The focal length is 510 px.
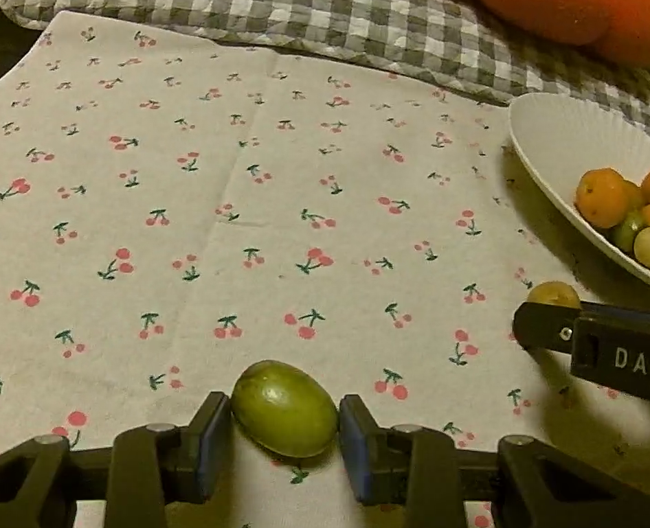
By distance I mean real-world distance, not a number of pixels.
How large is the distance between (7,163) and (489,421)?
0.872 feet

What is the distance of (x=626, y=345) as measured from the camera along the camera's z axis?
5.36 inches

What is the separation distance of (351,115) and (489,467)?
276 millimetres

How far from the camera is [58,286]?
0.190 meters

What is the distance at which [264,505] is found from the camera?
15.2 cm

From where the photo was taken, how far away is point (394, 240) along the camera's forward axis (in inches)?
10.08

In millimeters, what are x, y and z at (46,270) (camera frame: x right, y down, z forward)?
(-117, 2, 193)

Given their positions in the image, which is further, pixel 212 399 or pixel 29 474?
pixel 212 399

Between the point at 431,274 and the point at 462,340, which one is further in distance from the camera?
the point at 431,274

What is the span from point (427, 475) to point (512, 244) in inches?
8.02

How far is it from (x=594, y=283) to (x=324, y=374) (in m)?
0.172

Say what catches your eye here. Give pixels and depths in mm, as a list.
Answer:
- green fruit [286, 418]: 144 mm
- cherry-print desk [155, 209]: 232 mm

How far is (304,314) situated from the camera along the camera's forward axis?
0.690ft

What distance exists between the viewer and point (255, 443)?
166mm

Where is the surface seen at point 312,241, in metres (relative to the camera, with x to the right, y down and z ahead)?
(-0.006, -0.011, 0.242)

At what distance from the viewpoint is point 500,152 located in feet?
1.111

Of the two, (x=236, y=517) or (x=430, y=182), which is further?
(x=430, y=182)

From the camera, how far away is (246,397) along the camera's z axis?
0.149 metres
